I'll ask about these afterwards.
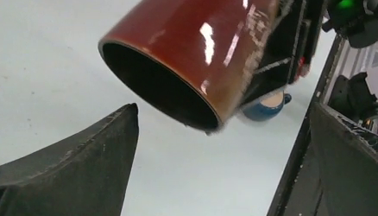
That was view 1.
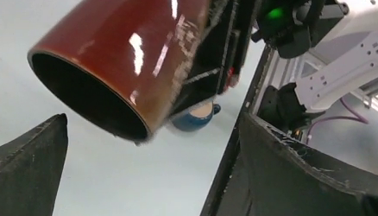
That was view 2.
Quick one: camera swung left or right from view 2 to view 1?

left

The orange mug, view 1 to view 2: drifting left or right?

left

